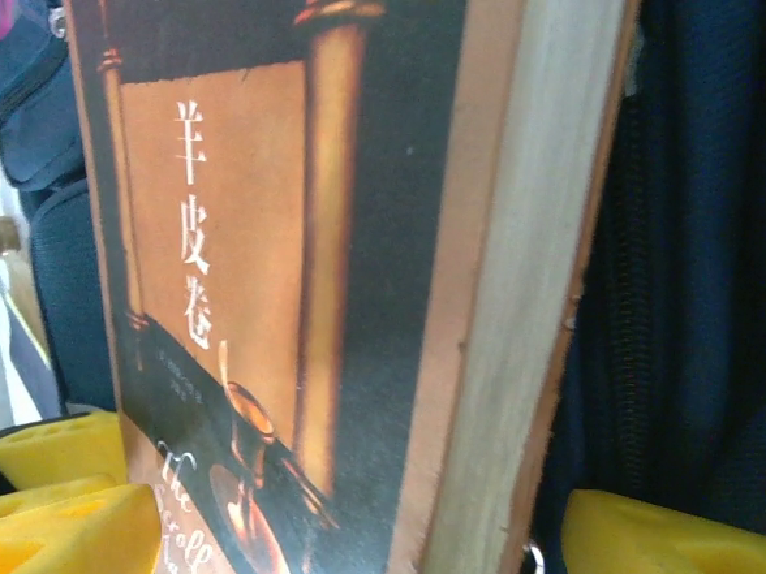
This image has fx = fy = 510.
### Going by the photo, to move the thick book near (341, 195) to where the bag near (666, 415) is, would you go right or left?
Right

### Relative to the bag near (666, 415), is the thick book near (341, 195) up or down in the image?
Up

